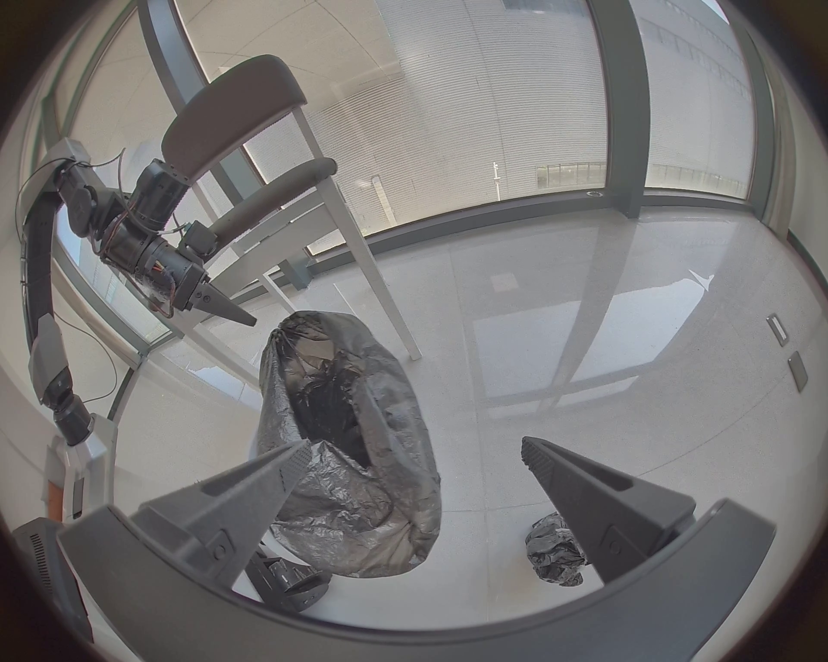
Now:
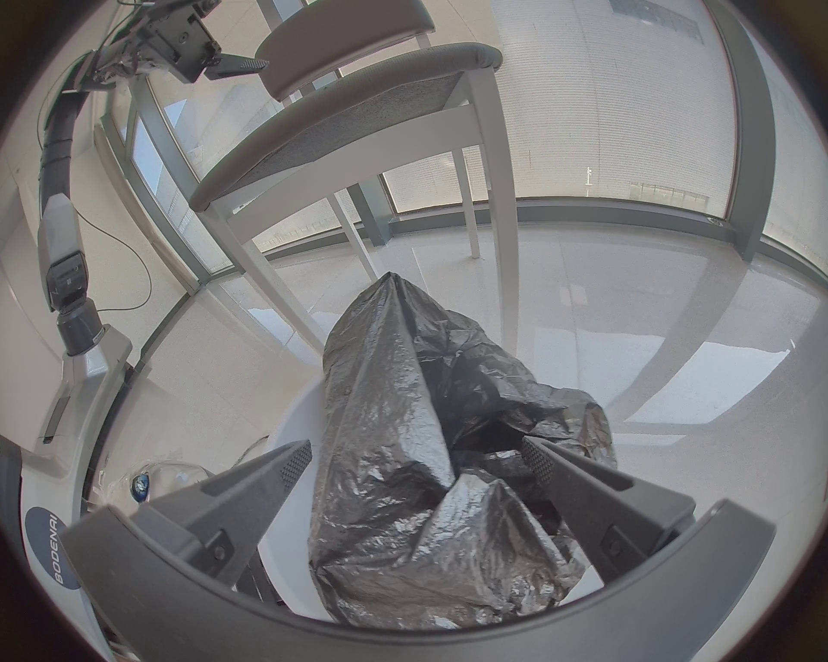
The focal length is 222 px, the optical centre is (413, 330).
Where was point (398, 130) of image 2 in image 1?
[275, 237]
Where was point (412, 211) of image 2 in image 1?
[327, 251]
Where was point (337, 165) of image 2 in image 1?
[243, 267]
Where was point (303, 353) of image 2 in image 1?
[257, 402]
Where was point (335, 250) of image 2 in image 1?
[263, 299]
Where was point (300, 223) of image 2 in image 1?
hidden
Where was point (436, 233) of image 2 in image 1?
[348, 268]
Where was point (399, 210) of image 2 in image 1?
[313, 252]
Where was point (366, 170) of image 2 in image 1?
[262, 267]
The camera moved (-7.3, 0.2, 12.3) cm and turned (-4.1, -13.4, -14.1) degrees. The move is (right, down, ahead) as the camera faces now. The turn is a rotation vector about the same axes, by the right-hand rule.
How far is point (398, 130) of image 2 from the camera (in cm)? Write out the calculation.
Match in image 1: (275, 237)
Lens distortion: too large to triangulate
Depth ≈ 16.2 cm
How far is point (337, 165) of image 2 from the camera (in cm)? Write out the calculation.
Match in image 1: (243, 267)
Lens distortion: too large to triangulate
Depth ≈ 18.4 cm
